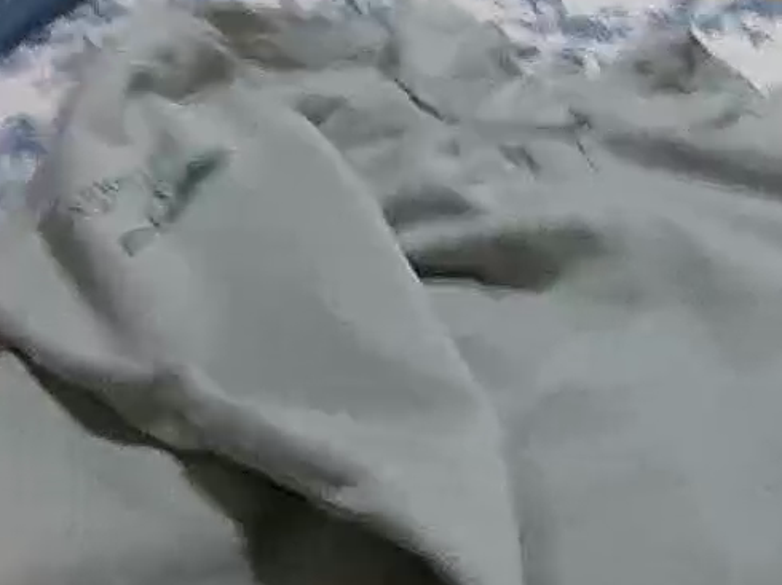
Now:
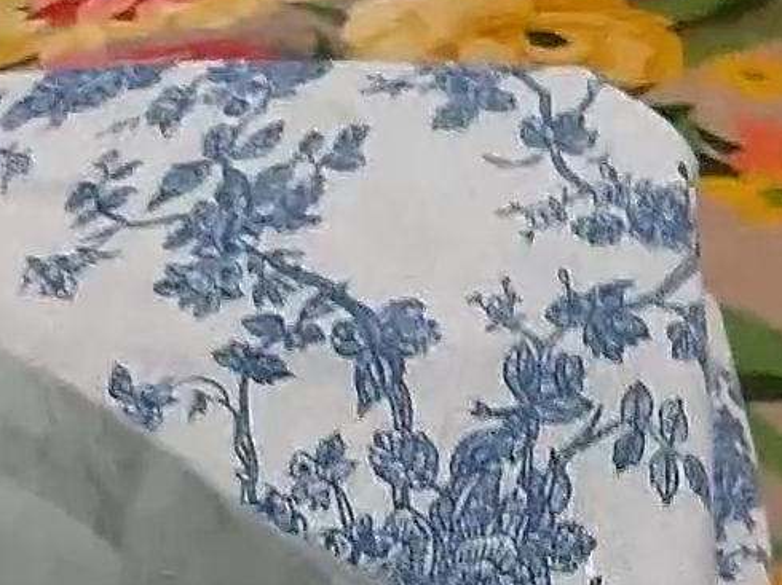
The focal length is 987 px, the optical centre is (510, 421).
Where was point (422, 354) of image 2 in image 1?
out of view
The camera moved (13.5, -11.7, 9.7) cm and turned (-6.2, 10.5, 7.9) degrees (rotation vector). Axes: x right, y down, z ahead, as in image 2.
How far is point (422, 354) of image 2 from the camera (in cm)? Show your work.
Same point in image 1: out of view, so can't triangulate
Depth ≈ 17.8 cm
